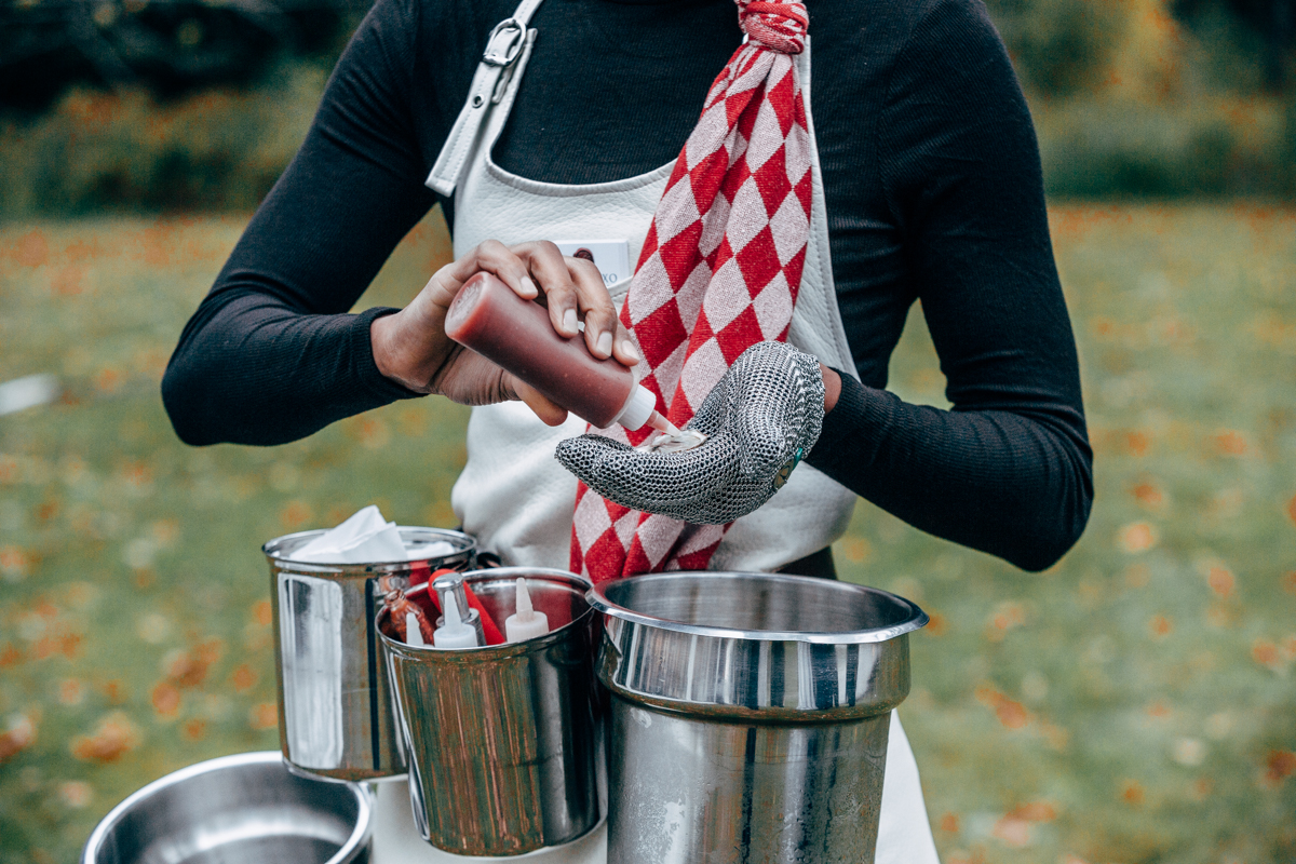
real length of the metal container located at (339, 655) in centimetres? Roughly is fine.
~18 cm.
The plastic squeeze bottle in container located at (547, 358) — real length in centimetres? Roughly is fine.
~15 cm.
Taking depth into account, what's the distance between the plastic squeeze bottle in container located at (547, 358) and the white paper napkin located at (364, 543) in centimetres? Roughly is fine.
~25 cm.
